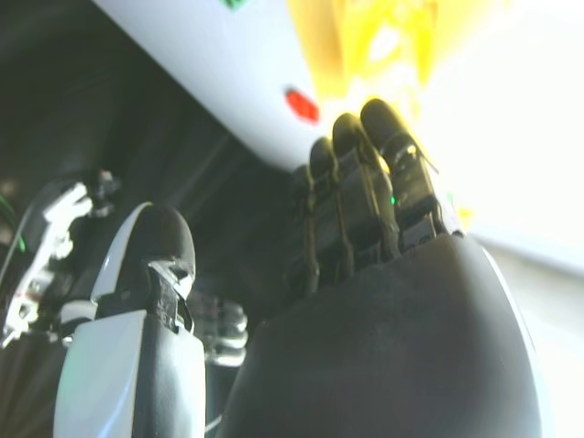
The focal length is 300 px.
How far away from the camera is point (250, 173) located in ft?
2.378

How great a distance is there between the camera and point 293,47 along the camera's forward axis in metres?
0.274

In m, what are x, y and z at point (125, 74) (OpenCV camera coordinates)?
(-0.356, -0.309, 0.661)

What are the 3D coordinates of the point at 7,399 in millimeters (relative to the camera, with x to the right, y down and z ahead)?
(-614, 389, 641)

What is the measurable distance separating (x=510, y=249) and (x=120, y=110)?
0.768 meters

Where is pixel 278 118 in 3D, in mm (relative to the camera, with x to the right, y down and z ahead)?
(-20, -149, 448)

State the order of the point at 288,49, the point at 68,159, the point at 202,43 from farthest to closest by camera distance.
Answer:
the point at 68,159 → the point at 202,43 → the point at 288,49

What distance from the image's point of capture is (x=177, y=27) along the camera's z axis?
0.394 metres

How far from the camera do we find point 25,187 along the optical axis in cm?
63.2

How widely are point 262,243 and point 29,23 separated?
0.642 metres

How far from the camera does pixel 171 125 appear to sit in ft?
2.270

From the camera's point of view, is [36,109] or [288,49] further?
[36,109]

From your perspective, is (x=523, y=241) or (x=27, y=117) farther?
(x=27, y=117)

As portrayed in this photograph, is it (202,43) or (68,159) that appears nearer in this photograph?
(202,43)

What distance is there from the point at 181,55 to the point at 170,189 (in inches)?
12.23

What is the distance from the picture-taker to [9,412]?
0.644 meters

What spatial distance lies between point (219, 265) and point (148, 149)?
30.4 centimetres

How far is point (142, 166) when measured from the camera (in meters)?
0.690

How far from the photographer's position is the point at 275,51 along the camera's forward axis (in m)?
0.299

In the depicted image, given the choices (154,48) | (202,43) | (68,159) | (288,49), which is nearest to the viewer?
(288,49)

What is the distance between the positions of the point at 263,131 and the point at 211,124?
0.214m

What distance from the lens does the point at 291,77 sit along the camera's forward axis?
1.060 ft

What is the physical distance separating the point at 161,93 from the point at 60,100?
199 millimetres
